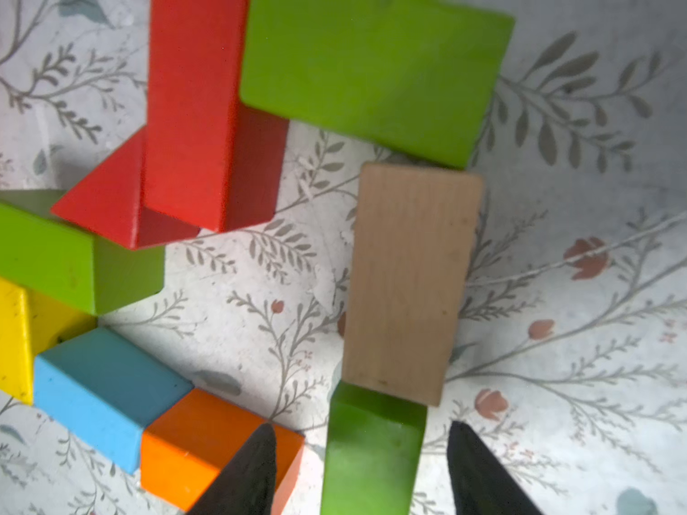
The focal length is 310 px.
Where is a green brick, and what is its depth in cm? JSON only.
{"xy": [370, 470], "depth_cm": 9.6}
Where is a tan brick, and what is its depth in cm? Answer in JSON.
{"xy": [406, 282], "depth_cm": 8.1}
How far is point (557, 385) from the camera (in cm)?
10.4
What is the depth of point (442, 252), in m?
0.077
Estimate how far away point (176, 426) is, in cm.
12.7
